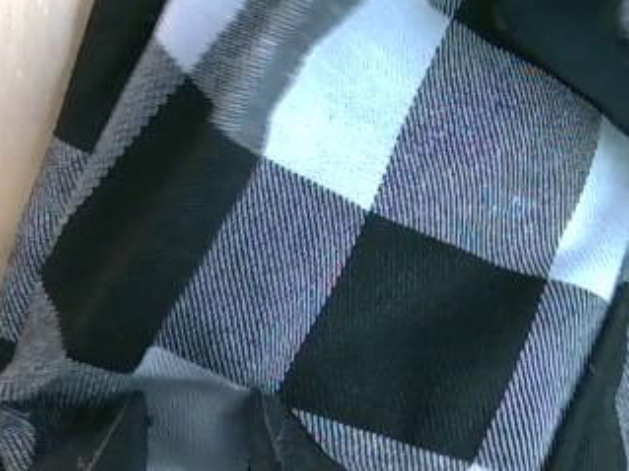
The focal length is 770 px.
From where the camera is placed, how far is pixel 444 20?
0.150 m

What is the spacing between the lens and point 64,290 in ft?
0.412

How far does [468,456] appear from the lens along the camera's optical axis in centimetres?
14.9

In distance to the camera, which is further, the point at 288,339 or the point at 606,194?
the point at 606,194

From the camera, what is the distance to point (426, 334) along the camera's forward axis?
15.1cm

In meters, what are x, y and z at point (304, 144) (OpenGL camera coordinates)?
(-0.002, 0.015, -0.137)

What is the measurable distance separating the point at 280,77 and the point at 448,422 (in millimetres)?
72

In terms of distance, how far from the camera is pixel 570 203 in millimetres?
158

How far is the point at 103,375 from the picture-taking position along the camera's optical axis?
0.419ft

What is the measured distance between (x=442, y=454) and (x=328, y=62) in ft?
0.249

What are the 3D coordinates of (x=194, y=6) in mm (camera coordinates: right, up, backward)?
(-20, 36, -127)

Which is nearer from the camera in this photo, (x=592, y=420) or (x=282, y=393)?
(x=282, y=393)

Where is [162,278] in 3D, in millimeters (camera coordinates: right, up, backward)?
(-26, -7, -128)

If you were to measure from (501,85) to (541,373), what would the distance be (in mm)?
56

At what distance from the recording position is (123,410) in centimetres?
12.5

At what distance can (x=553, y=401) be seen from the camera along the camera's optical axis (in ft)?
0.511

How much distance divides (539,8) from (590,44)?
0.45 inches

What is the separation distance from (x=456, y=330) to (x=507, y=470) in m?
0.029

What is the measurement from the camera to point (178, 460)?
0.462 feet

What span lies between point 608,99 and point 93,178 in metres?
0.098

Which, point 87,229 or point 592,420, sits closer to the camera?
point 87,229
